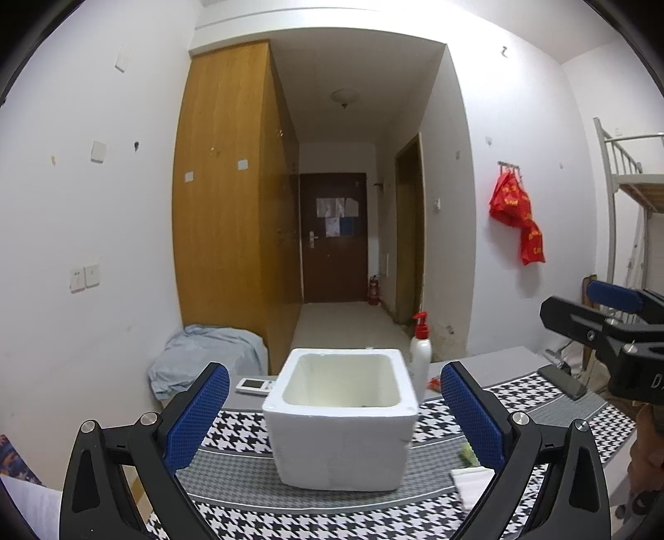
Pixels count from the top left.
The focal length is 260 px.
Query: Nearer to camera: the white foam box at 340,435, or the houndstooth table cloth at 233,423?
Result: white foam box
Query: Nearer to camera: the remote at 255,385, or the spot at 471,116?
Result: remote at 255,385
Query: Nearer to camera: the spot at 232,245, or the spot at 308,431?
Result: spot at 308,431
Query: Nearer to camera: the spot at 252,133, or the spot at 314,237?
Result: spot at 252,133
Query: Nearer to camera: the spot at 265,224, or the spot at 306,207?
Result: spot at 265,224
